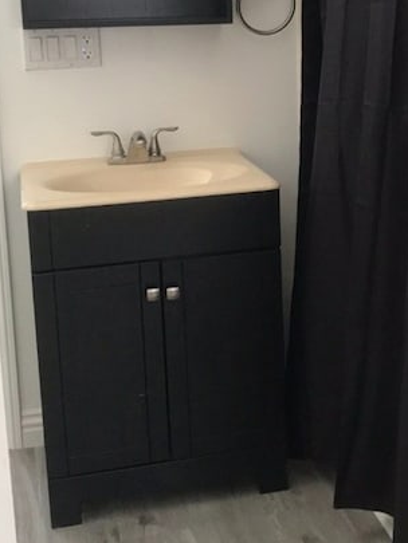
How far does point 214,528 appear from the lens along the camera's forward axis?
7.33 ft

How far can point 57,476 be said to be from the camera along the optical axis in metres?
2.22

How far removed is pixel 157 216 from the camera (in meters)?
2.07

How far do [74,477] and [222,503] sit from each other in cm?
40

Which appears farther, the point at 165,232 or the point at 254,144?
the point at 254,144

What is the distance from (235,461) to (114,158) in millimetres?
892

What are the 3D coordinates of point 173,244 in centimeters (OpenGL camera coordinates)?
(-7, 7, -210)

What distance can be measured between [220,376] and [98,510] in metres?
0.49

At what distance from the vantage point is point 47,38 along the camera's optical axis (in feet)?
7.65

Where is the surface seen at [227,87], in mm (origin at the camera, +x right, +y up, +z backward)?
(69, 547, -2471)

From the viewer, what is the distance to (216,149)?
2.51 meters

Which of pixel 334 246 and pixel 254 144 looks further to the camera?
pixel 254 144

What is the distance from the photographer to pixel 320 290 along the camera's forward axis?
87.5 inches

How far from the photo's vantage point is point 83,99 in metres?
2.40

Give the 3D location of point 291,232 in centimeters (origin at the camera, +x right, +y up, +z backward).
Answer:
(27, 12, -263)

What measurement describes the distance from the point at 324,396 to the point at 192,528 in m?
0.47

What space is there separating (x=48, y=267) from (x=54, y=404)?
348mm

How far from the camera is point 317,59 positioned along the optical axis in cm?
229

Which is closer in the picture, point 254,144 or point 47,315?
point 47,315

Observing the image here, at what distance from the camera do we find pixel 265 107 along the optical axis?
8.22ft

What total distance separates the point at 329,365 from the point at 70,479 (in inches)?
28.1
